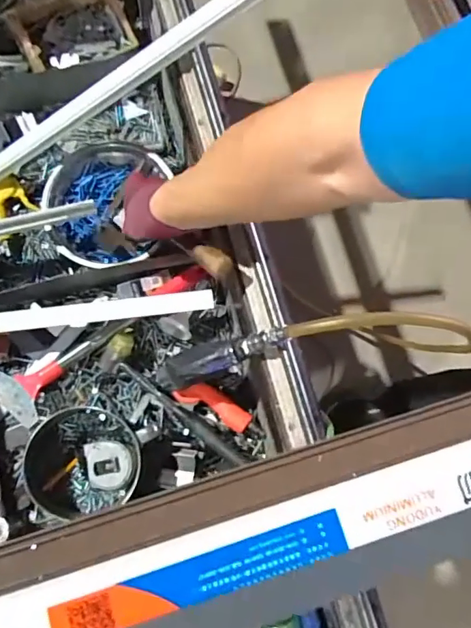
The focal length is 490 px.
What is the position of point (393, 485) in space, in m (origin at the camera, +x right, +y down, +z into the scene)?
(0.088, 0.096, 0.283)

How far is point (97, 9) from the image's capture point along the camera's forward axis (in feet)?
2.694

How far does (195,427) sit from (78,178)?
0.436 metres

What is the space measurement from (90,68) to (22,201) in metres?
0.244

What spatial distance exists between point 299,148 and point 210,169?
10.2cm

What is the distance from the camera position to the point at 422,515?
0.273 m

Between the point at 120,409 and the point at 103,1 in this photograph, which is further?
the point at 103,1

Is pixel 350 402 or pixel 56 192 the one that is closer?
pixel 56 192

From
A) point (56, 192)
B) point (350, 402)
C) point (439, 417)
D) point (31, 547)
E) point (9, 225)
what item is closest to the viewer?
point (31, 547)

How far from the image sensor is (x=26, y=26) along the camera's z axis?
0.806 meters

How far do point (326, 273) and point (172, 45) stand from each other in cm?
79.2

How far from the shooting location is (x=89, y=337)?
28.57 inches

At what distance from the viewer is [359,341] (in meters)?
1.294

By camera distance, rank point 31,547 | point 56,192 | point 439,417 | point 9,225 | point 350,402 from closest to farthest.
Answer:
point 31,547 < point 439,417 < point 9,225 < point 56,192 < point 350,402

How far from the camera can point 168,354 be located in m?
0.751

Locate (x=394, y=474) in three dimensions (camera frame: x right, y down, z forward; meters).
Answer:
(0.091, 0.093, 0.290)

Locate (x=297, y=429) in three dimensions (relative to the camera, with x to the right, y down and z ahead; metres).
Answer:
(0.069, 0.131, 0.563)

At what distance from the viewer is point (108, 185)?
2.564ft

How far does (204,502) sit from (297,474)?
0.063 m

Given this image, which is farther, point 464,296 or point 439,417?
point 464,296

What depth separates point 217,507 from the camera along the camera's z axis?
31.0cm

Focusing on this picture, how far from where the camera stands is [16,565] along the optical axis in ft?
0.968

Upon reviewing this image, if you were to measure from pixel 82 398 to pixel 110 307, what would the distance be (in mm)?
148
